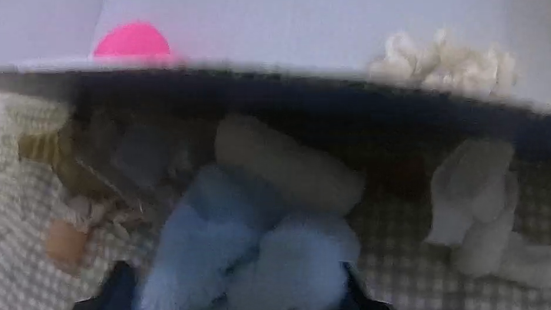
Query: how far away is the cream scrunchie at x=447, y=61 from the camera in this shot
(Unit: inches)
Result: The depth is 4.9 in.
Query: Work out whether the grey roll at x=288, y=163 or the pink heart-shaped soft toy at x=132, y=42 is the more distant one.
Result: It's the pink heart-shaped soft toy.
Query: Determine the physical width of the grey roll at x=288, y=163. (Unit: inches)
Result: Somewhere near 0.7 in.
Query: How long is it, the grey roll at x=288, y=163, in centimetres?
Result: 6.2 cm, roughly.
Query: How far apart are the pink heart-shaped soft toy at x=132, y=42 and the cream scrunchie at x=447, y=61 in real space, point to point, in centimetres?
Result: Roughly 14.8 cm in a straight line.
